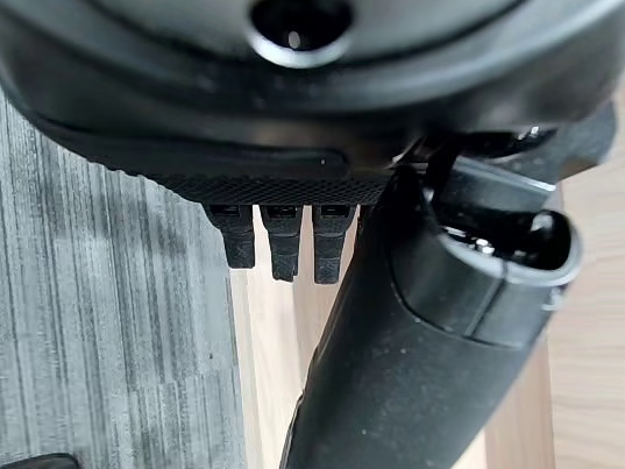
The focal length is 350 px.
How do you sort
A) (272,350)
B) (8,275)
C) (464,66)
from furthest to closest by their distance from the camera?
(272,350) > (8,275) > (464,66)

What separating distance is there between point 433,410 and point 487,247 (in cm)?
3.1

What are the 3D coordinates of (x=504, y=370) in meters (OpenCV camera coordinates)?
(0.033, 0.023, 0.059)

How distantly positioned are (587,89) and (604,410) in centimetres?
66.4

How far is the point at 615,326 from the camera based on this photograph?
1.625 ft

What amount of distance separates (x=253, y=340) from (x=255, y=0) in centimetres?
66.1

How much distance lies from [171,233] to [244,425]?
1.318ft

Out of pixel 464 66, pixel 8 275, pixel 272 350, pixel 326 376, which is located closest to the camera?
pixel 464 66

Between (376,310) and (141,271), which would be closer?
(376,310)

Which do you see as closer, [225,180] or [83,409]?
[225,180]

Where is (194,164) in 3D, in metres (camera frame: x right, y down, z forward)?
(-0.020, -0.012, 0.062)

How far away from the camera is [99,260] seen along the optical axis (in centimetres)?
57.2

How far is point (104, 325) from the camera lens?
0.563m

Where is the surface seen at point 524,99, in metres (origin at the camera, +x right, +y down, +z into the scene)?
(0.028, -0.018, 0.048)

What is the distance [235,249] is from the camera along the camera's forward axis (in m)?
0.168

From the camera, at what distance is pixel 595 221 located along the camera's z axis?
51.0cm

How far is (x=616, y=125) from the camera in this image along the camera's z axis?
6.2 centimetres

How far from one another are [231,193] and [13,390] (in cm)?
60.8

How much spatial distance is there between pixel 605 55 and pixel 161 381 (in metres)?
0.693

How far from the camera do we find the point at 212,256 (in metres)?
0.686

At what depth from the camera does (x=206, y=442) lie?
2.086ft

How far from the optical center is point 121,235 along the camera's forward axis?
597 mm

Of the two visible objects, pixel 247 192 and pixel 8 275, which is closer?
pixel 247 192
